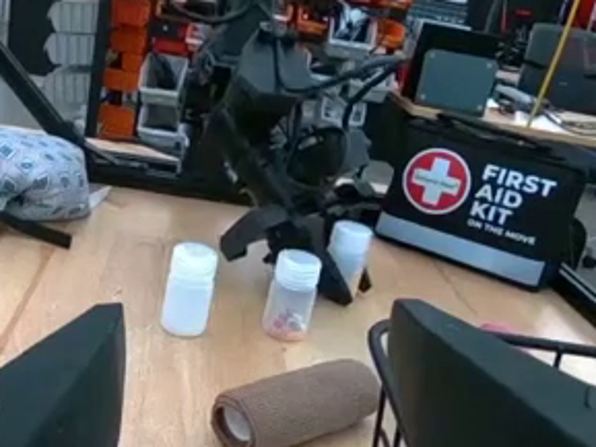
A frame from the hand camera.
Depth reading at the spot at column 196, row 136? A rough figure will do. The range from the camera to the spot at column 196, row 136 is 73 centimetres.
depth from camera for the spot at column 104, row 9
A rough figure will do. In camera coordinates, the spot at column 104, row 9 has a depth of 254 centimetres.
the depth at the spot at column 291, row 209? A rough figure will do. In camera coordinates, the spot at column 291, row 209 has a depth of 55 centimetres.
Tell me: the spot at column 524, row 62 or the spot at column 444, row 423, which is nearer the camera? In the comparison between the spot at column 524, row 62 and the spot at column 444, row 423, the closer to the camera is the spot at column 444, row 423.
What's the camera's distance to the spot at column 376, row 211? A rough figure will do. The spot at column 376, row 211 appears at a camera distance of 76 centimetres.
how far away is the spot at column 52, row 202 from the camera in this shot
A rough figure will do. The spot at column 52, row 202 has a depth from the camera of 57 centimetres.
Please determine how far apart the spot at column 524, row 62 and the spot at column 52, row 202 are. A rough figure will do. Straight-line distance, the spot at column 524, row 62 to the spot at column 52, row 202: 317 centimetres.
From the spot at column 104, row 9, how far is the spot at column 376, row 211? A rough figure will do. The spot at column 104, row 9 and the spot at column 376, row 211 sit about 215 centimetres from each other.
